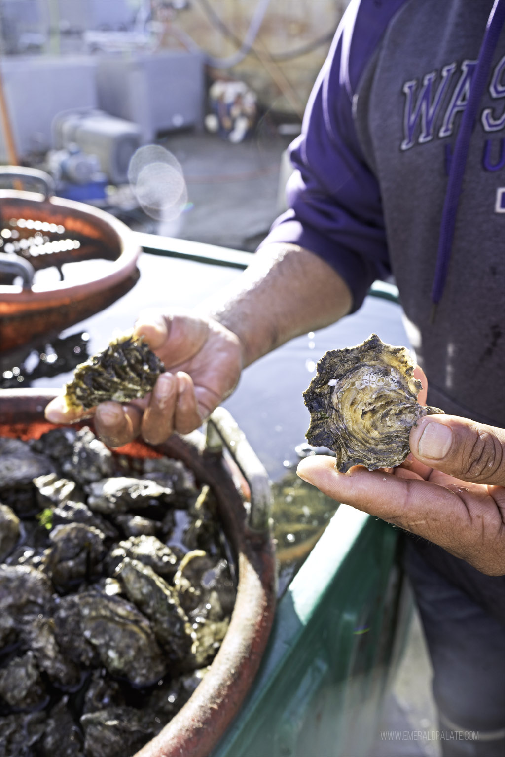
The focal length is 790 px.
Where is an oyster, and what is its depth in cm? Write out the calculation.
Pixel: (366, 405)
Edges: (356, 464), (375, 334)
Size in pixels = sqrt((375 - 356)**2 + (464 - 334)**2) = 131 px
Actual size ~ 8.0 cm
Distance = focal length * actual size / size in pixels = 790 * 8.0 / 131 = 48.2 cm
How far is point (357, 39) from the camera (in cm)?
62.1
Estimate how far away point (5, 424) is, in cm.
66.3
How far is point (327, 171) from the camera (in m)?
0.672
